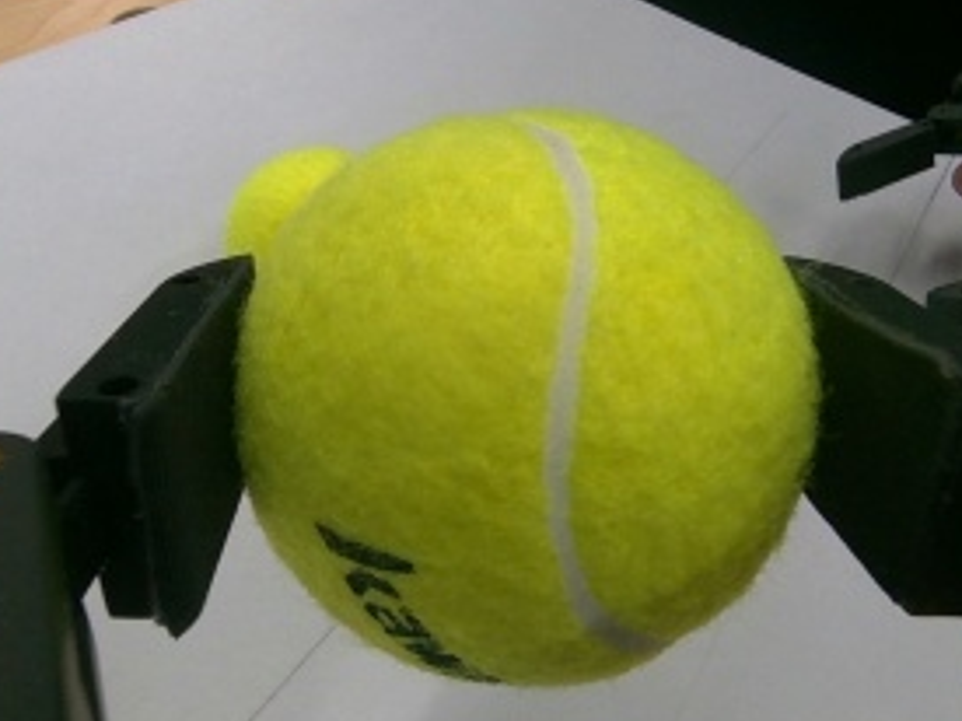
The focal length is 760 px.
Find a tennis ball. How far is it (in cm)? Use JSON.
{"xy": [529, 355], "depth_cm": 5.8}
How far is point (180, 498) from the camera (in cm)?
7.4
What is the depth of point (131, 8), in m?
0.449
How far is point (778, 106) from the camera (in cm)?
45.6
